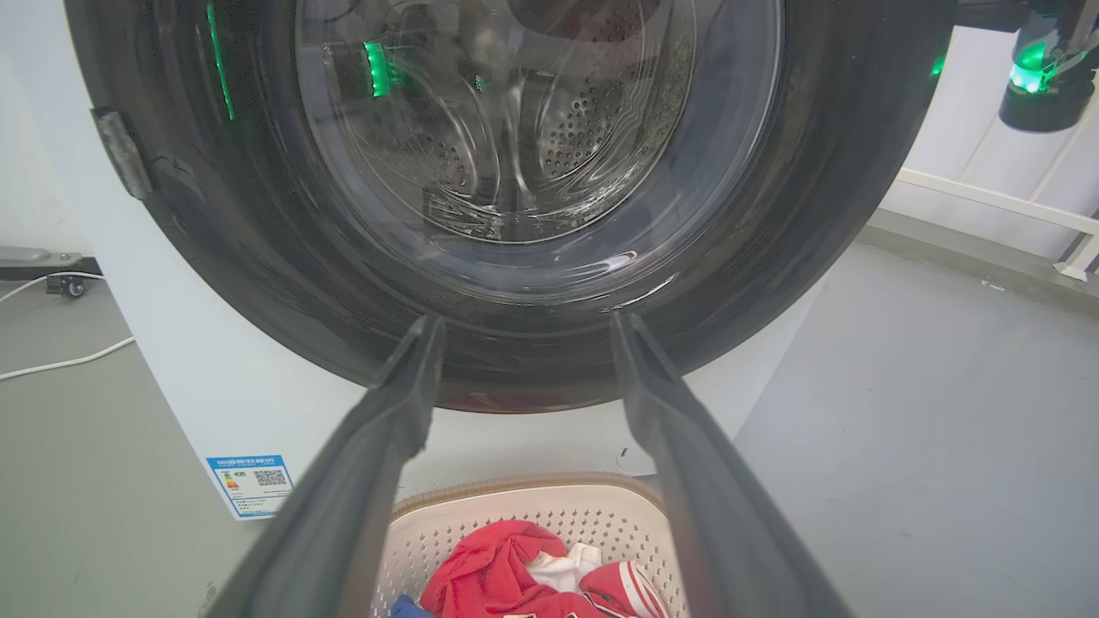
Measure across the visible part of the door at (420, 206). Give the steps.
Physical size ≈ 48.0 cm
Endpoints: (144, 206), (876, 206)
Apparent size = 876 − 144 = 732 px
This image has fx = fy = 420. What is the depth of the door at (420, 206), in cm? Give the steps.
Distance from the camera = focal length × physical size / apparent size = 420 × 48.0 / 732 = 27.5 cm
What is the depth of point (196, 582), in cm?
43.1
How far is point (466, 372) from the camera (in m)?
0.34
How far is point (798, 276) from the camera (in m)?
0.34
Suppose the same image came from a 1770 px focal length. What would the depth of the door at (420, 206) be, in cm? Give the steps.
Distance from the camera = focal length × physical size / apparent size = 1770 × 48.0 / 732 = 116.1 cm
